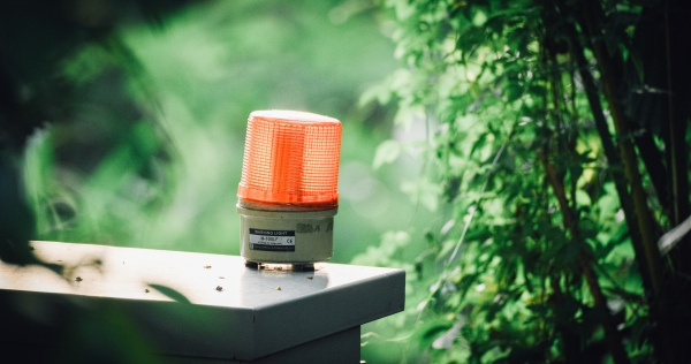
The true length of the beacon base seen at (286, 236), not its pixel size, is 9 centimeters.
From one end to the other, the white printed label seen at (272, 240) is roughly 4 centimeters.
Width-wise, the translucent orange lens seen at (291, 159) comes in at 10 centimeters.
The estimated distance from the translucent orange lens seen at (291, 159) to the beacon base seen at (286, 236) is 8 centimeters.
